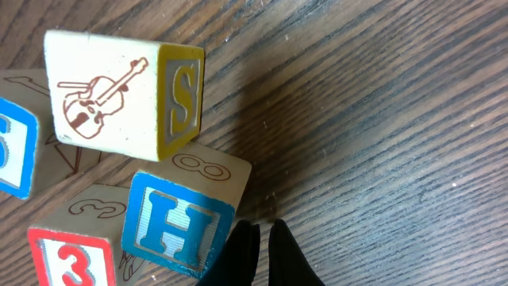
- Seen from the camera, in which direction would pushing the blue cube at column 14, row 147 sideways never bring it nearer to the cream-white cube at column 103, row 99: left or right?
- Left.
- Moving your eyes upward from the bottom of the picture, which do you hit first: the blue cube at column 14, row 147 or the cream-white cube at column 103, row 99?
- The blue cube.
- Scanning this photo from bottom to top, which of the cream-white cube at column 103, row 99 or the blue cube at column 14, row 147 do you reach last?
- The cream-white cube.
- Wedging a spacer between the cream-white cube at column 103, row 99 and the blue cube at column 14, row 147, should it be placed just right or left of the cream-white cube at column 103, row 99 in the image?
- Left.
